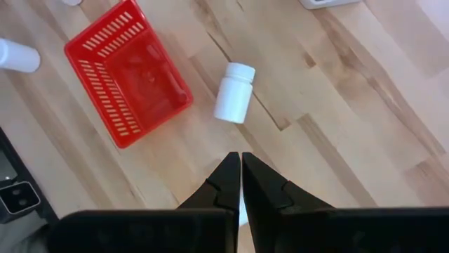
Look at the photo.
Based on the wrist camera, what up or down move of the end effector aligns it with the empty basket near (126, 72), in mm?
10 up
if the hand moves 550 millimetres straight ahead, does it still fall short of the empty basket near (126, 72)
Nope
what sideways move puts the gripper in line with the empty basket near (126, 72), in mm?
154 left
